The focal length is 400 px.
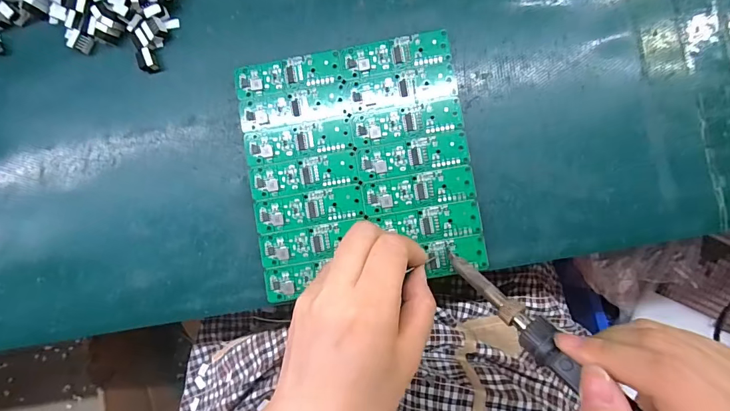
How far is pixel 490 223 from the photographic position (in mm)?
254

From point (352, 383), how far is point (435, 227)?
4.20 inches

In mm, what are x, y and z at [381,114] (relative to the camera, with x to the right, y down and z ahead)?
(10, -57, 248)

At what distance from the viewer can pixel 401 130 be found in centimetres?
24.7

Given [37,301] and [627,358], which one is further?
[37,301]

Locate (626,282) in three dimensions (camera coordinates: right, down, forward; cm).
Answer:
(44.4, 13.1, 67.2)

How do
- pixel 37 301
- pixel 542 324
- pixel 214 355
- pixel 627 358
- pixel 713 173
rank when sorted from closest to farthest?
pixel 627 358 < pixel 542 324 < pixel 713 173 < pixel 37 301 < pixel 214 355

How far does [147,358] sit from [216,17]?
82.1cm

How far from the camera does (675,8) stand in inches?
9.76

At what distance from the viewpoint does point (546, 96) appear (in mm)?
254

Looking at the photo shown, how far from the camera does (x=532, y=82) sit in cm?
25.4

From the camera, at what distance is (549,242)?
25.1cm

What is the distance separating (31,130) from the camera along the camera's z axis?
27.7cm

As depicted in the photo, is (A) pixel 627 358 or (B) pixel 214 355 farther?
(B) pixel 214 355

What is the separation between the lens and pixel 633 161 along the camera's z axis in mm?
248

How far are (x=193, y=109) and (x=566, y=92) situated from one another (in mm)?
246

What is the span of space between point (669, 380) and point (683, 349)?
0.91 inches

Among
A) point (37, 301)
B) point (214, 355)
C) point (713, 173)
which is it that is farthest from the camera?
point (214, 355)

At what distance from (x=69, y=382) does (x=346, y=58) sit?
1160 mm

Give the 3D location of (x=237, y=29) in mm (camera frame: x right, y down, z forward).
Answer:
(-86, -118, 267)

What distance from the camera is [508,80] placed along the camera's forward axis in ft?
0.84

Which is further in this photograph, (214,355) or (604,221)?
(214,355)

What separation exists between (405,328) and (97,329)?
0.21 m
